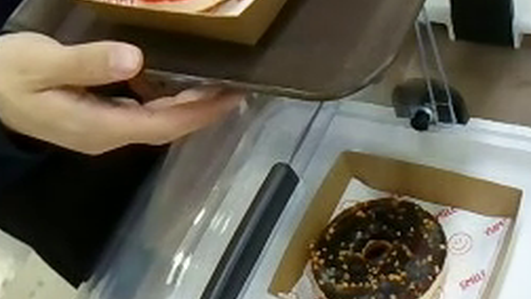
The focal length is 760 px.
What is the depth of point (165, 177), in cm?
58.3
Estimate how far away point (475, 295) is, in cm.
50.6
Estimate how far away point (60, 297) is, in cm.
177.3
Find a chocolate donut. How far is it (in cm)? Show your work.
Location: (378, 260)
Edges: (310, 260), (445, 260)
Size in the image = 445 - 310 = 135 px
Physical size ~ 9.2 cm
Distance from the camera = focal length * physical size / size in the image = 760 * 9.2 / 135 = 51.8 cm
